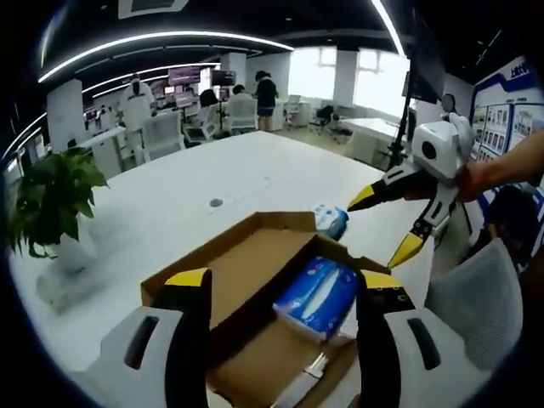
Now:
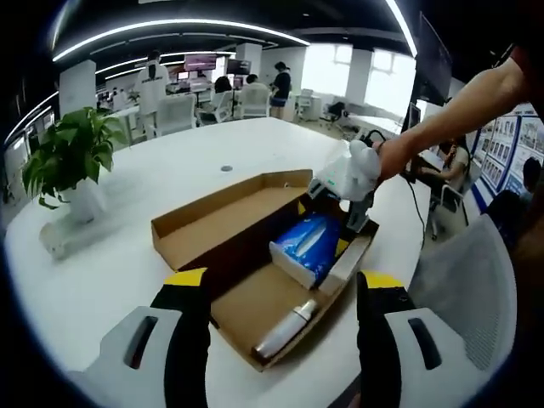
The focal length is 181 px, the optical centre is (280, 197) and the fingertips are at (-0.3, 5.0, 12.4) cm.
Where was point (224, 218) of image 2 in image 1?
[218, 277]
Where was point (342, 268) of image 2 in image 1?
[352, 325]
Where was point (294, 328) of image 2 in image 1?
[306, 387]
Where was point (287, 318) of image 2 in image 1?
[298, 378]
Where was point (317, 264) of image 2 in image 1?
[327, 322]
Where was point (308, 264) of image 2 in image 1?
[317, 324]
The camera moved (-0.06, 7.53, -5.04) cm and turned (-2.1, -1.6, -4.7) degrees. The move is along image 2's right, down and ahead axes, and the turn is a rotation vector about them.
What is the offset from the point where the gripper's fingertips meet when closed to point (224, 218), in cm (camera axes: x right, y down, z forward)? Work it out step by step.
In image 1: (218, 277)
Lens distortion: too large to triangulate
Depth by eye ≈ 32.5 cm
Right of the camera ≈ -10.3 cm
Down from the camera ≈ 3.7 cm
From the fingertips = (right, down, depth) - fingertips = (-10.3, 3.7, 32.5) - (-0.3, 5.0, 12.4) = (-10.0, -1.3, 20.1) cm
Would closing now pinch that exact spot? no
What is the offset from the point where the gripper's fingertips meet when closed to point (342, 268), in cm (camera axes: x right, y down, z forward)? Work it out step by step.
In image 1: (352, 325)
Lens distortion: too large to triangulate
Depth by eye ≈ 24.2 cm
Right of the camera ≈ 9.3 cm
Down from the camera ≈ 10.4 cm
From the fingertips = (right, down, depth) - fingertips = (9.3, 10.4, 24.2) - (-0.3, 5.0, 12.4) = (9.6, 5.4, 11.8) cm
Would closing now pinch that exact spot? no
